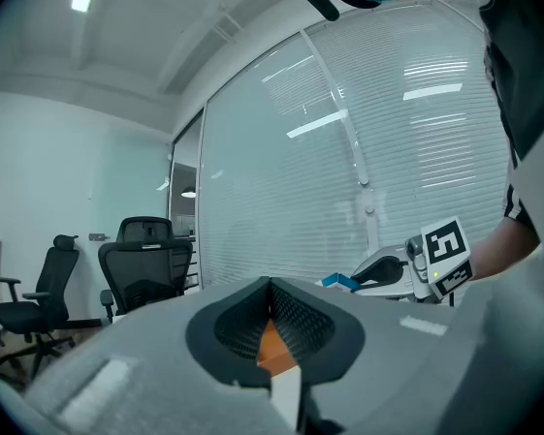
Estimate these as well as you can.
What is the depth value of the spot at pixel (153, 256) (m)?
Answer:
around 0.63 m
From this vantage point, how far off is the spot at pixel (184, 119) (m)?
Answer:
around 1.42 m
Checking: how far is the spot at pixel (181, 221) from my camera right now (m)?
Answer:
around 1.69 m
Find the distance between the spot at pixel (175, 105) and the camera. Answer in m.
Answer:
around 1.70 m
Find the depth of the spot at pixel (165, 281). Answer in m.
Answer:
around 0.71 m
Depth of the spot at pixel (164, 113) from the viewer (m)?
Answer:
around 1.58 m
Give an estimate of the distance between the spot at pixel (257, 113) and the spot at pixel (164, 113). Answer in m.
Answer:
around 1.97 m
